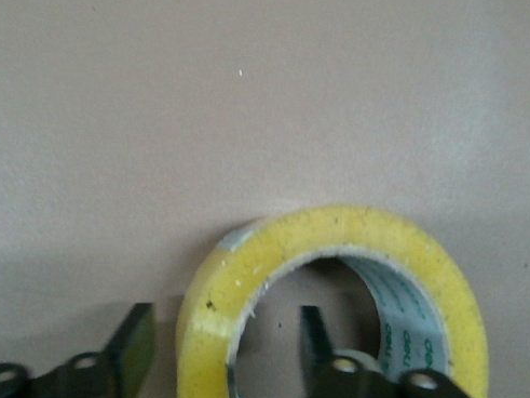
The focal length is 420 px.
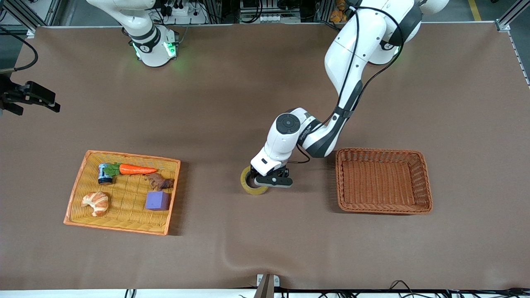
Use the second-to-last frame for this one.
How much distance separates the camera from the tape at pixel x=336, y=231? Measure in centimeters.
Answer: Approx. 14.2 cm
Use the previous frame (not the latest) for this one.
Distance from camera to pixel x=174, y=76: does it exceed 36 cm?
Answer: No
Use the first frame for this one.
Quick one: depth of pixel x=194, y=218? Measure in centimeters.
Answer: Approx. 18.2 cm
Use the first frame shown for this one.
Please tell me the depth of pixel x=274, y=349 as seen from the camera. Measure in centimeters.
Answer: Approx. 18.4 cm
